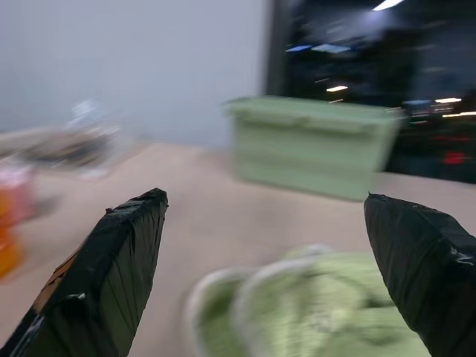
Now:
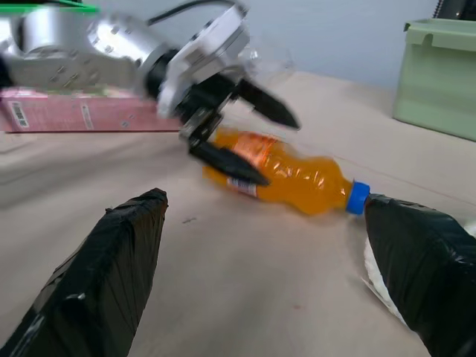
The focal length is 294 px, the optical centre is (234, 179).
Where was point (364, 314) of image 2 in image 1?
out of view
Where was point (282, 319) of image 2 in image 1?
out of view
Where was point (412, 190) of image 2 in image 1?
[245, 247]
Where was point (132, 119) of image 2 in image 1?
out of view
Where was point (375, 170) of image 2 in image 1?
[215, 234]
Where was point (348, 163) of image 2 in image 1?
[190, 231]
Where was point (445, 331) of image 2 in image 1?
on the gripper
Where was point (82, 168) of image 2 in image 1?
out of view
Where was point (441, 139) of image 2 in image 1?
[275, 194]
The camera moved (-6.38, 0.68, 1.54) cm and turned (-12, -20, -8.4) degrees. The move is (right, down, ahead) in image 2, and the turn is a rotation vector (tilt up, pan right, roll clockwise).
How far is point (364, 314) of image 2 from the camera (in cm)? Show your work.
Same point in image 1: out of view, so can't triangulate
Depth by eye ≈ 18.6 cm
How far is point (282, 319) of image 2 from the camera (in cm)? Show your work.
Same point in image 1: out of view, so can't triangulate
Depth by eye ≈ 18.2 cm
